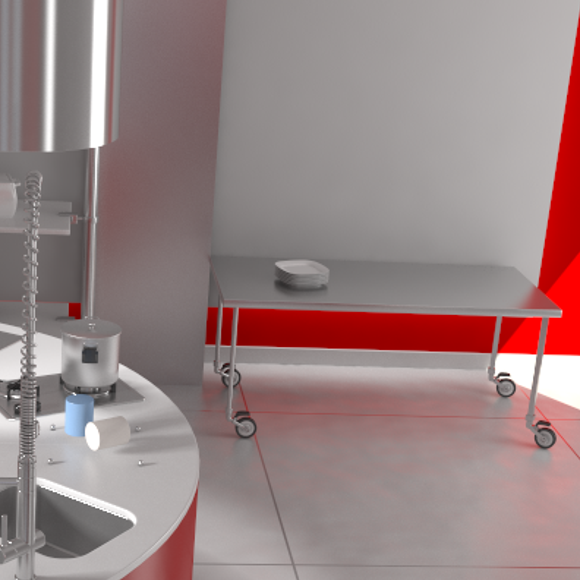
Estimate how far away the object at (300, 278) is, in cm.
605.5
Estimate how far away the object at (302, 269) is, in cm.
604.1
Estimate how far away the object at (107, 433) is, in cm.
362.7
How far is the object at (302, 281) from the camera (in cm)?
605.8
